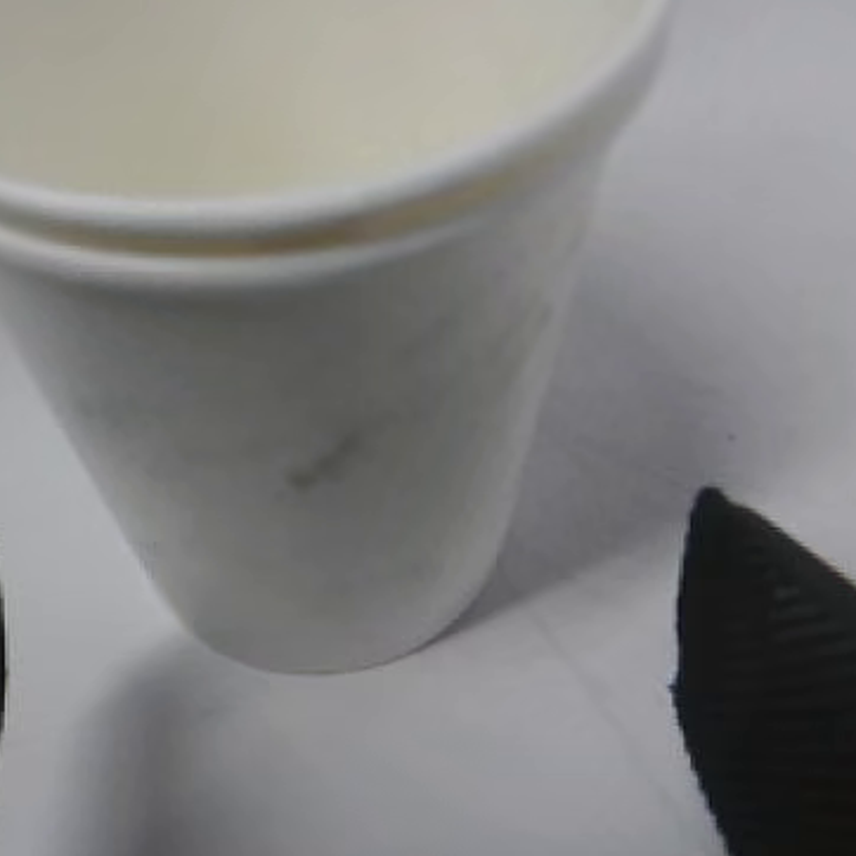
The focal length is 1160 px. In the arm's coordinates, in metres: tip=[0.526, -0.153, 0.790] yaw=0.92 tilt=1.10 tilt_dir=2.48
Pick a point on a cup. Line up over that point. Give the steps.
Cup: pixel (242, 48)
Where the gripper would land: (335, 707)
Error right in the image ~ -0.012 m
Error up in the image ~ 0.064 m
Image right, in the arm's axes = (cos(yaw), sin(yaw)) = (cos(0.92), sin(0.92)) = (0.606, 0.796)
Image up, in the arm's axes = (-sin(yaw), cos(yaw)) = (-0.796, 0.606)
Move = error right * image right + error up * image up = -0.012 * (0.606, 0.796) + 0.064 * (-0.796, 0.606) = (-0.058, 0.029) m
Goal = tip + move = (0.526, -0.153) + (-0.058, 0.029) = (0.468, -0.124) m
Length of the move = sqrt((-0.058)**2 + 0.029**2) = 0.065 m
Lined up already (within 0.02 m)? 0.065 >= 0.02, so no
